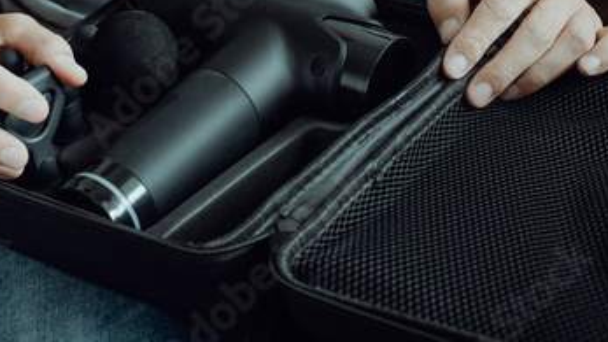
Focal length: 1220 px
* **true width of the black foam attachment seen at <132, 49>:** 50 mm
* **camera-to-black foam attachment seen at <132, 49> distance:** 685 mm
